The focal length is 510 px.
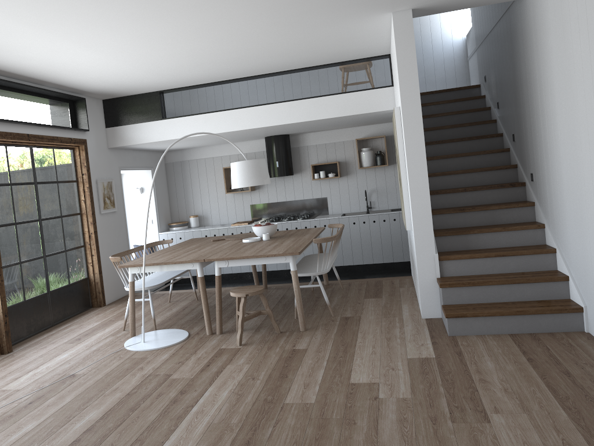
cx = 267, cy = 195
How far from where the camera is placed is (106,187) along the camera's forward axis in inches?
283

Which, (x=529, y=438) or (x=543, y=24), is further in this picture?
(x=543, y=24)

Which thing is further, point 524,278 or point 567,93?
point 524,278

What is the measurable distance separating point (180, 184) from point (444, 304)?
5752 millimetres

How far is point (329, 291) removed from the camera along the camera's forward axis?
6.31 meters

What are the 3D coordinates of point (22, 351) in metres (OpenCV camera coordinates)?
(-2.45, 1.57, 5.15)

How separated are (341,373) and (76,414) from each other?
1.86 m

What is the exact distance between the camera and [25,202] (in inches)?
229

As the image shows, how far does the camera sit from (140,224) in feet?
28.8

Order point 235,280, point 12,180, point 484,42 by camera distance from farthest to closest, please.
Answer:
point 235,280
point 484,42
point 12,180

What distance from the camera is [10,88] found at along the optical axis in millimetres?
5710

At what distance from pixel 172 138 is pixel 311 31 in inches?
112

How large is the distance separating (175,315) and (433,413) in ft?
11.9

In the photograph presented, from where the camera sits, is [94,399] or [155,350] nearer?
[94,399]

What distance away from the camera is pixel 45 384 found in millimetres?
4137

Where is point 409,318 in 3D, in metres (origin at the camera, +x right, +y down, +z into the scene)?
(1.35, 1.16, 4.83)

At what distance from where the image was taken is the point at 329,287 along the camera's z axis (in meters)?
6.54

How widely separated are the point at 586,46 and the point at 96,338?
5031 millimetres

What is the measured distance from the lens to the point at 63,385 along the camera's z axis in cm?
408

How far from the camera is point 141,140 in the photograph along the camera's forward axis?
23.8 ft

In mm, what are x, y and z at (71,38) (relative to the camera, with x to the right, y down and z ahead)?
(-1700, -1358, 4441)

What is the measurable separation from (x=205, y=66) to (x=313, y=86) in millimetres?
1526

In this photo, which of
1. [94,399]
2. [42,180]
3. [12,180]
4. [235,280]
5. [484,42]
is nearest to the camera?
[94,399]
